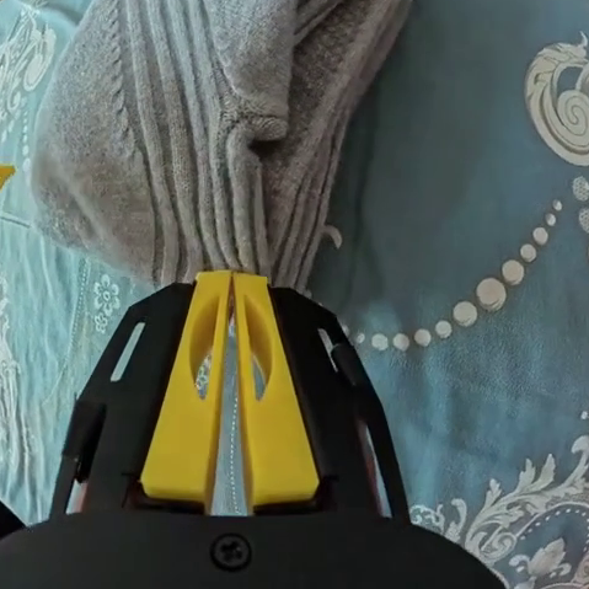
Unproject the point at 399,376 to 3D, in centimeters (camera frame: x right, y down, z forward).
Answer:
(8.4, 6.5, 26.6)

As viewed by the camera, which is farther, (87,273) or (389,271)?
(87,273)

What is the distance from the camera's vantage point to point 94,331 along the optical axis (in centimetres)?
33.4

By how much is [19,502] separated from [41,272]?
40.9cm

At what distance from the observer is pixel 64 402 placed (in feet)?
1.161

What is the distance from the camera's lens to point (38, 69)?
0.366 meters

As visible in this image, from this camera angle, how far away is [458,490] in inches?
9.82

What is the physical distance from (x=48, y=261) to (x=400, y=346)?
407 millimetres

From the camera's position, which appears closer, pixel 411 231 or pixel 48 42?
pixel 411 231

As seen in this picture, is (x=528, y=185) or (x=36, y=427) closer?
(x=528, y=185)

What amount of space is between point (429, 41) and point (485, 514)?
1.341ft

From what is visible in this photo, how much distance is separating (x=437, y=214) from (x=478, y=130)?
0.081 m

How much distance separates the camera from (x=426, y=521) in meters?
0.254

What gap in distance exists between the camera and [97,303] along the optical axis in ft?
1.088

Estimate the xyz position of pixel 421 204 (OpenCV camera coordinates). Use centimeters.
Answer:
(10.2, -6.9, 26.1)

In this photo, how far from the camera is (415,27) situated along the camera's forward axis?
0.249 meters

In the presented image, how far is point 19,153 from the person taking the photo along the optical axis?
37.3 cm

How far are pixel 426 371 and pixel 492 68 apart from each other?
0.260 metres

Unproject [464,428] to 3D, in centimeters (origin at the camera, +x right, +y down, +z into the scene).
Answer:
(13.9, 10.5, 25.1)

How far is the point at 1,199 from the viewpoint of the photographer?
0.386 metres

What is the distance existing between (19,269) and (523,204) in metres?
0.580
